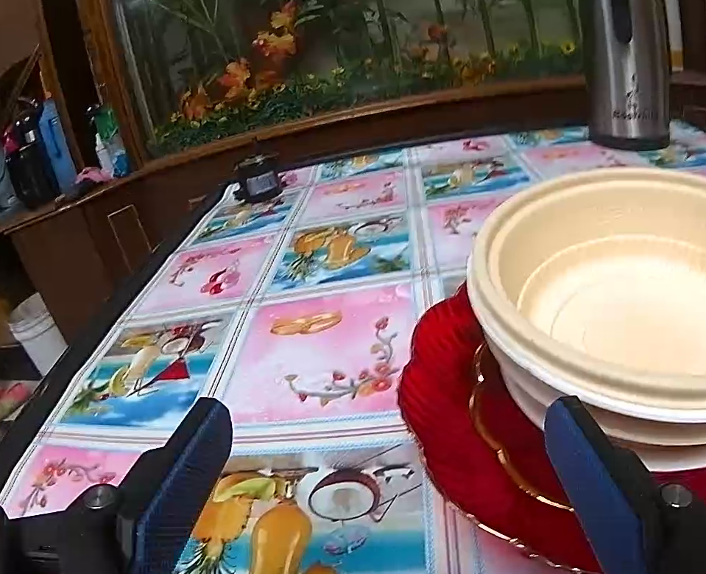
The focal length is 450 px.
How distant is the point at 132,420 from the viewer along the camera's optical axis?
0.28m

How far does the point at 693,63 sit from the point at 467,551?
5.958 feet

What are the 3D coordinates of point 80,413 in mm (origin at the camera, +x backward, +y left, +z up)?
(-293, 209, -97)

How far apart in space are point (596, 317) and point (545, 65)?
1368mm

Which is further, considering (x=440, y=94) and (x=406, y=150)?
(x=440, y=94)

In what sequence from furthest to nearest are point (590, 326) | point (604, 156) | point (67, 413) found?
point (604, 156) → point (67, 413) → point (590, 326)

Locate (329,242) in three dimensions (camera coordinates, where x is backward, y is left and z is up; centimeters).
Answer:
(-45.2, 2.4, 4.4)

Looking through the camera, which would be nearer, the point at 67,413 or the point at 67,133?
the point at 67,413

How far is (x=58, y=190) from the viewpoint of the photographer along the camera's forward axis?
4.720 feet

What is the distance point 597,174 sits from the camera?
0.19 meters

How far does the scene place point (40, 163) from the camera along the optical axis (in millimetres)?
1364

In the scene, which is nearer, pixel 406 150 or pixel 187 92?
pixel 406 150

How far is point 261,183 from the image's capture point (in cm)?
61.7

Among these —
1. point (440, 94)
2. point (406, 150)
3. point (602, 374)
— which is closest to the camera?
point (602, 374)

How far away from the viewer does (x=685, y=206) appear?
0.17m

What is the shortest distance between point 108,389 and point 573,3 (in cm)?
159.6

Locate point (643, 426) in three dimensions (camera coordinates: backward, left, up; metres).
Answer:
(-0.106, -0.082, -0.040)

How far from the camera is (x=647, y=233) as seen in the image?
190 millimetres

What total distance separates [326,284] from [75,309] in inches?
61.40

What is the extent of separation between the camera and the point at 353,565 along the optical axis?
0.17 metres

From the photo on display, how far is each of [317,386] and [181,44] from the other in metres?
1.43

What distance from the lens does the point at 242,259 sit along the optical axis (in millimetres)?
464

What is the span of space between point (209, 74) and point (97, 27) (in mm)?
458
